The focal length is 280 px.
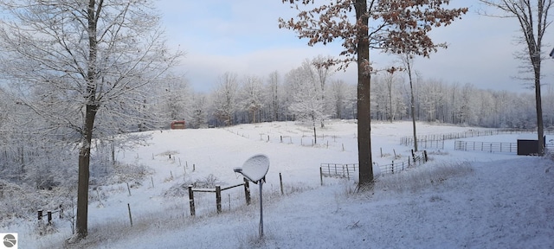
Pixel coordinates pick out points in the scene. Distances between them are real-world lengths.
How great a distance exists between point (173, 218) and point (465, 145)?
3376 cm

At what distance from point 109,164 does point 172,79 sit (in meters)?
18.9

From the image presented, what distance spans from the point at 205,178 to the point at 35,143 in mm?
12973

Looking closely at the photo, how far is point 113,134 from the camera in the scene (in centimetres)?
953

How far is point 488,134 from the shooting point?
50781mm

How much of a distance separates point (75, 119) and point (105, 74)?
1.71 meters

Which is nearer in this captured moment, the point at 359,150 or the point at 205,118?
the point at 359,150

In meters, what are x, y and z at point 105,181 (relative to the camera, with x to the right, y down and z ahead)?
(-13.43, 4.50, 22.27)

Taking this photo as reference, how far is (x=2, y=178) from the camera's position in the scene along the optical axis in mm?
20156

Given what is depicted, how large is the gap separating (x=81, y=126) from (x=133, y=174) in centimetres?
1697

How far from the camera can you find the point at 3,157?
845 inches

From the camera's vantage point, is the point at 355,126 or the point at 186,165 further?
the point at 355,126

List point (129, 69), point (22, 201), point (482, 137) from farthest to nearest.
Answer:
point (482, 137)
point (22, 201)
point (129, 69)

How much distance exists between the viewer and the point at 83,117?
890cm

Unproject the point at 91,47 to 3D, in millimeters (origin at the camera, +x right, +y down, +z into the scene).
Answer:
(-5542, -2312, 8500)

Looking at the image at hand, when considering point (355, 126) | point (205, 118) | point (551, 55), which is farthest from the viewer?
point (205, 118)

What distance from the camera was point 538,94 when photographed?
18219 mm

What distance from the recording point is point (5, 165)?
20.8m

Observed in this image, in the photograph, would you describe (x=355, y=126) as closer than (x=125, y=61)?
No

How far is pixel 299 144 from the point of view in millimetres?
36938

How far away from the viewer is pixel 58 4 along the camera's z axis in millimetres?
7914

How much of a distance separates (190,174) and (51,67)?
55.1ft

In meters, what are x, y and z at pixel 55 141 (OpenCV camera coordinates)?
(-6.77, 0.52, 8.72)
